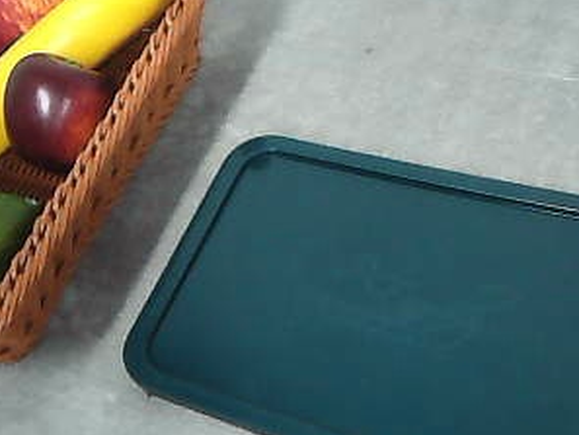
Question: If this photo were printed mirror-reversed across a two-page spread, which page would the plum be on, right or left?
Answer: Right

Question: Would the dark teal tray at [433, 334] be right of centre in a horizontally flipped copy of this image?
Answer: No

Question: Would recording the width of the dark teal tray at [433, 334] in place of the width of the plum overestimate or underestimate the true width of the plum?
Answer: Overestimate

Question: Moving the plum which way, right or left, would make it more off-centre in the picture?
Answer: Left

